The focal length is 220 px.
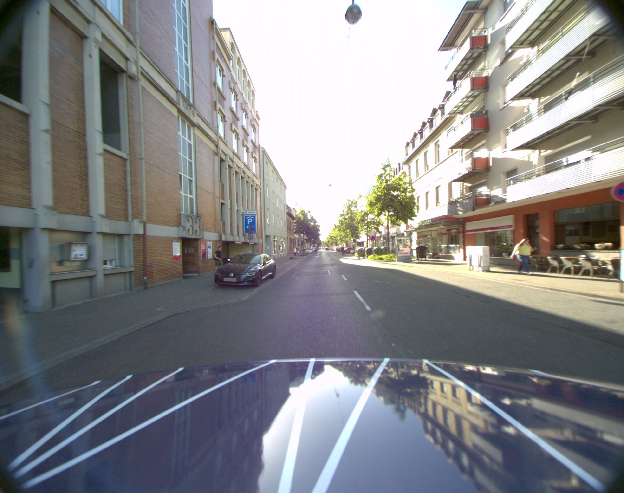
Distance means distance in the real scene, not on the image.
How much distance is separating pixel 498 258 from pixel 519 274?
8.88 m

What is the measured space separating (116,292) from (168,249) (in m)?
2.76

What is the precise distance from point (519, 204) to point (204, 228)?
1768 cm

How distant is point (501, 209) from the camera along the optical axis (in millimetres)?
13672

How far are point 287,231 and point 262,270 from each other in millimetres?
32301

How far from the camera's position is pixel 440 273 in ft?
46.2

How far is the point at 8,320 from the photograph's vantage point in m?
5.21

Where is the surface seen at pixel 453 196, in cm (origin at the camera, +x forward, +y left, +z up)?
(2038, -1304, 486)

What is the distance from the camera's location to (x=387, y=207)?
22.8 metres

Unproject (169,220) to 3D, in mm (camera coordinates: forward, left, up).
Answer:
(9935, 6504, 1287)

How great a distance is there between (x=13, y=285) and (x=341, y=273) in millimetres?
13146

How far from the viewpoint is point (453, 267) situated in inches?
654

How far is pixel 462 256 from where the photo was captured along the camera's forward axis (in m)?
19.0

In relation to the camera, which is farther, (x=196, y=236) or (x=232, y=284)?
(x=196, y=236)

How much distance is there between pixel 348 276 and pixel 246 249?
48.9ft

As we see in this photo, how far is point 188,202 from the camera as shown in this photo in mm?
11619

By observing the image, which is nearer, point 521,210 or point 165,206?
point 165,206

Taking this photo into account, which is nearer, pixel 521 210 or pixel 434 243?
pixel 521 210

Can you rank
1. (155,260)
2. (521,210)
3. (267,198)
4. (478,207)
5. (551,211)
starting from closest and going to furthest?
(155,260), (551,211), (521,210), (478,207), (267,198)

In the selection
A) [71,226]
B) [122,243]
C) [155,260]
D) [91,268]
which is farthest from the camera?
[155,260]

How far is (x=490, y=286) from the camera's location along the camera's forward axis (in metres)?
9.51

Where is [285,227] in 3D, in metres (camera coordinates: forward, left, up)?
(40.16, 5.12, 3.87)

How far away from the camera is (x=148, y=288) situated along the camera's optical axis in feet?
28.3
